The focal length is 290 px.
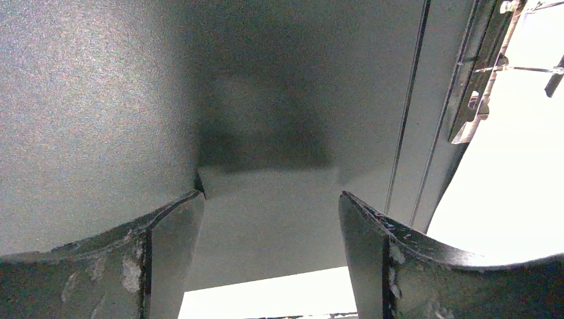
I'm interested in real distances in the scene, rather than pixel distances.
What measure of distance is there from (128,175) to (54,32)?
66 mm

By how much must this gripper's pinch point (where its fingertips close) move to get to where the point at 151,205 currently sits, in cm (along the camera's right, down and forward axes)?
(-6.3, 0.6, 0.3)

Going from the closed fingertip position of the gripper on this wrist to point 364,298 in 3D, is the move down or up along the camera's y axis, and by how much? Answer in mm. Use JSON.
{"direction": "down", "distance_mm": 32}

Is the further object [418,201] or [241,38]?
[418,201]

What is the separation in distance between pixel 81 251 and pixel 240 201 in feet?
0.304

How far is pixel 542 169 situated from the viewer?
0.171 m

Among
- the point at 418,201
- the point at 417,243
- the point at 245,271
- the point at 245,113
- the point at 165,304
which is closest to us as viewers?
the point at 417,243

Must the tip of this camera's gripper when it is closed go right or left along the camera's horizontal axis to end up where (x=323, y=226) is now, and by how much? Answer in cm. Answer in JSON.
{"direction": "right", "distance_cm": 3.3}

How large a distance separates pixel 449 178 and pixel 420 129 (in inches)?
1.84

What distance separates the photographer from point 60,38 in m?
0.097

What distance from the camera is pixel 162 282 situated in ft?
0.324

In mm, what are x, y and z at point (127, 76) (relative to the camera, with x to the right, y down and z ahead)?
(-59, -32, 108)

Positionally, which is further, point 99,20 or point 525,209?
point 525,209

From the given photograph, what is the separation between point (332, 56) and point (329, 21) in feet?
0.044

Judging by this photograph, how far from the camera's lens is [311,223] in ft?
0.588

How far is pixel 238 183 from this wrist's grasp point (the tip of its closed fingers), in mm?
17

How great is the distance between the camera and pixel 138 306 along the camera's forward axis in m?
0.083

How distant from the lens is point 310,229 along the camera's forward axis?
182mm

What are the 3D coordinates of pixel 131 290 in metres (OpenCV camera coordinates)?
(-0.041, 0.036, 0.079)

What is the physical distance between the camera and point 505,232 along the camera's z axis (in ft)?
0.699

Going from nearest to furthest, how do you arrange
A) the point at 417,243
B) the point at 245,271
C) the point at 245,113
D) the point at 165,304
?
the point at 417,243, the point at 165,304, the point at 245,113, the point at 245,271

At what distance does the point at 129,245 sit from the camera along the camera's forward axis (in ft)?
0.256

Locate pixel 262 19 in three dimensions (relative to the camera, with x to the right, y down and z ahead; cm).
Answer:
(-0.7, -5.0, 10.1)

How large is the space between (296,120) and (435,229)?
0.139 meters

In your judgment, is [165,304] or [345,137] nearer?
[165,304]

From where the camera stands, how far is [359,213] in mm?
110
